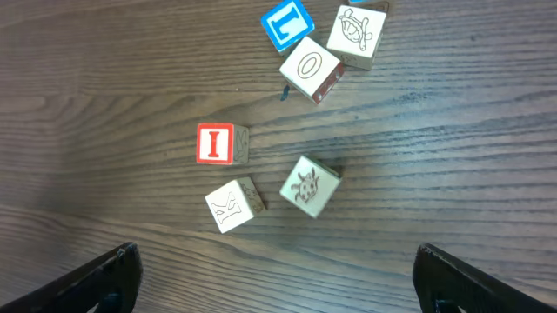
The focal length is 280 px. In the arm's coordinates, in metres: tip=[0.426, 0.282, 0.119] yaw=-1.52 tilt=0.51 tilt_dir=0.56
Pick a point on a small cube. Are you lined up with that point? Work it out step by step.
Small cube: pixel (312, 183)
Going straight down, the gripper lands at: (314, 210)
Error right in the image ≈ -0.001 m
Error up in the image ≈ 0.018 m
Image right, in the arm's axes = (cos(yaw), sin(yaw)) = (cos(-1.52), sin(-1.52)) = (0.051, -0.999)
Image up, in the arm's axes = (-sin(yaw), cos(yaw)) = (0.999, 0.051)
Move = error right × image right + error up × image up = -0.001 × (0.051, -0.999) + 0.018 × (0.999, 0.051) = (0.018, 0.002) m
New position = tip + move = (0.426, 0.282) + (0.018, 0.002) = (0.444, 0.284) m
Distance to move = √(0.018² + 0.002²) = 0.018 m
Lined up (within 0.02 m)? 0.018 < 0.02, so yes
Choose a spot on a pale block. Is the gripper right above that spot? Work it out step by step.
Pale block: pixel (312, 69)
Going straight down, the gripper lands at: (314, 210)
Error right in the image ≈ -0.001 m
Error up in the image ≈ 0.093 m
Image right, in the arm's axes = (cos(yaw), sin(yaw)) = (cos(-1.52), sin(-1.52)) = (0.051, -0.999)
Image up, in the arm's axes = (-sin(yaw), cos(yaw)) = (0.999, 0.051)
Move = error right × image right + error up × image up = -0.001 × (0.051, -0.999) + 0.093 × (0.999, 0.051) = (0.093, 0.006) m
New position = tip + move = (0.426, 0.282) + (0.093, 0.006) = (0.519, 0.288) m
Distance to move = √(0.093² + 0.006²) = 0.093 m
Lined up (within 0.02 m)? 0.093 ≥ 0.02, so no
